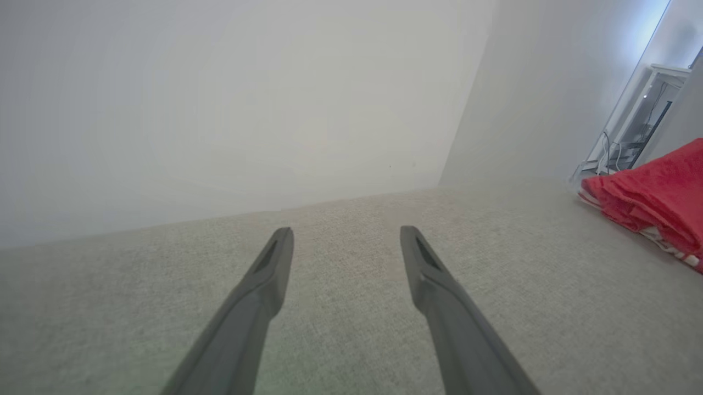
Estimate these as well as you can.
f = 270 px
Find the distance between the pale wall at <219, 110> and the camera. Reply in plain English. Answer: It's about 34.4 cm away.
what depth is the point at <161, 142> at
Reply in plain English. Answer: It's 32.7 cm away.
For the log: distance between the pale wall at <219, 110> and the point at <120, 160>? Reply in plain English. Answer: Around 12.9 cm, point to point.
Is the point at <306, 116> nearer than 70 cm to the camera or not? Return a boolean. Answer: True
